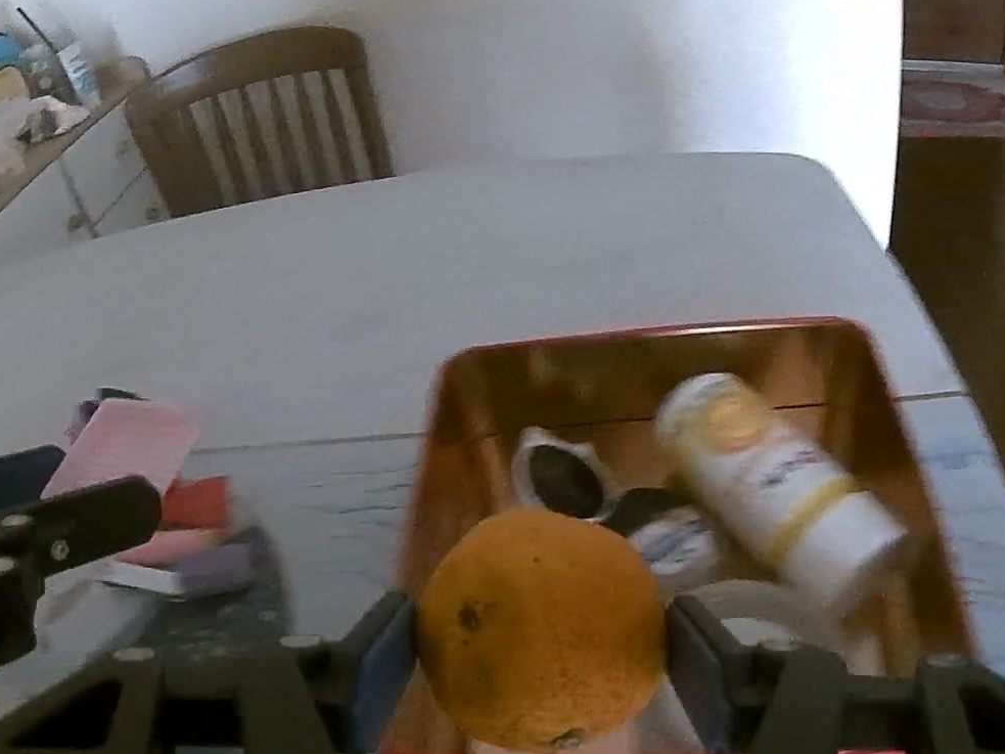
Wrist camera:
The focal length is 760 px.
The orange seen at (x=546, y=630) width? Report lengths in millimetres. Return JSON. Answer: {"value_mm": 43}
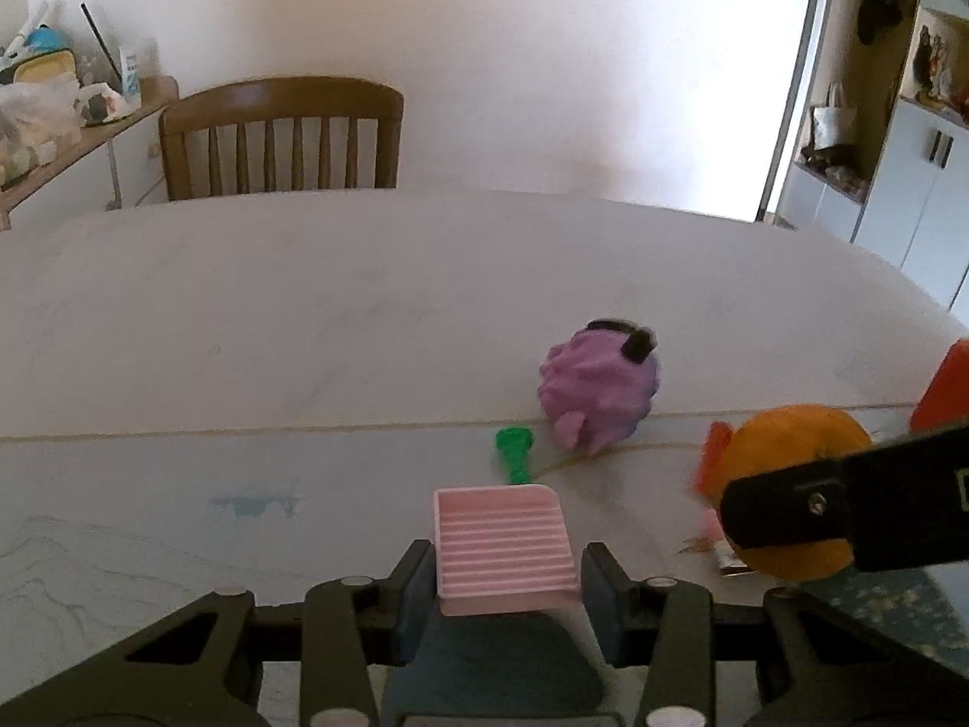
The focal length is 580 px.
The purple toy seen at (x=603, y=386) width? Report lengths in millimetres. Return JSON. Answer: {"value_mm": 52}
